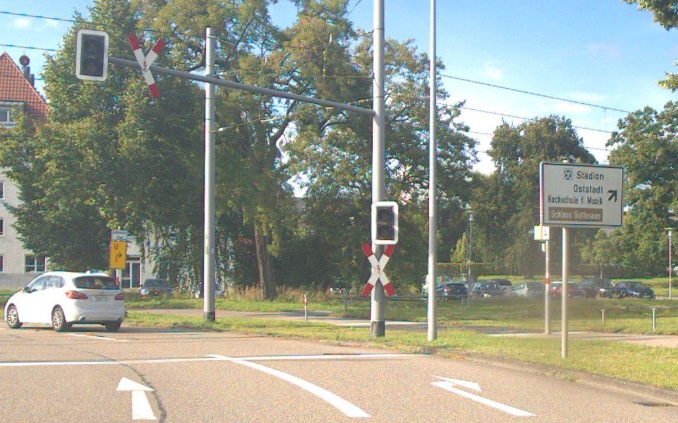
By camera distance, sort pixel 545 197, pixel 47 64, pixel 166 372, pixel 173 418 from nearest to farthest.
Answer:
pixel 173 418
pixel 166 372
pixel 545 197
pixel 47 64

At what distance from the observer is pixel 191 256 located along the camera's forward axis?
56.1m

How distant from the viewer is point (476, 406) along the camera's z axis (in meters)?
12.4

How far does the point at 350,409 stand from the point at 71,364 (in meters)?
7.60

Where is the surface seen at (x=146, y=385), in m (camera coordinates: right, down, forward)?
(-2.64, 2.30, 14.92)

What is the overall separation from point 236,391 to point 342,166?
3937cm

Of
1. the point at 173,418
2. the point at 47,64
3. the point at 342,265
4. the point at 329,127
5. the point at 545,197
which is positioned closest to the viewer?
the point at 173,418

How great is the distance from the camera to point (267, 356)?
20259 millimetres

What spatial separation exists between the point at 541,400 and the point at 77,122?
2816 cm

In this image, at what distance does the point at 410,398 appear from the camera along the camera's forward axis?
43.2 feet

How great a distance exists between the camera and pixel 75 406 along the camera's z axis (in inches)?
486

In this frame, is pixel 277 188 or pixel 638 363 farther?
pixel 277 188

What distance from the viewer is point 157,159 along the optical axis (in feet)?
122

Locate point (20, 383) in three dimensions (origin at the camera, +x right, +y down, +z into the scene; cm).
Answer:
(-434, 225, 1495)

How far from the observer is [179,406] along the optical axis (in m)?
12.5

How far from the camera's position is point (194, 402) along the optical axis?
12818 millimetres

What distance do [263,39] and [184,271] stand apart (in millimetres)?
15825

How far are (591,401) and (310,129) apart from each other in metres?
39.5

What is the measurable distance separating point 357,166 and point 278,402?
140ft

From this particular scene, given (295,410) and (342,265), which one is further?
(342,265)

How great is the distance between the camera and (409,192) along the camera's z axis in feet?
167

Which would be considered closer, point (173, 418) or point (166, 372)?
point (173, 418)

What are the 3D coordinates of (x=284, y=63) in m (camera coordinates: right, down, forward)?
(-2.10, -5.54, 42.66)
